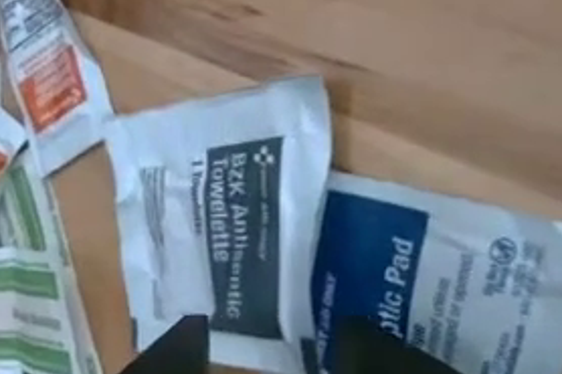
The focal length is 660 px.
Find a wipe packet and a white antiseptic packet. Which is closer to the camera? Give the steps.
Wipe packet: pixel (55, 75), depth: about 16.2 cm
White antiseptic packet: pixel (221, 158), depth: about 12.9 cm
Depths: 12.9 < 16.2
Answer: white antiseptic packet
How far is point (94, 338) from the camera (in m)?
0.16
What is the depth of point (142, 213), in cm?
14.6
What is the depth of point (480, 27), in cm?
9.6
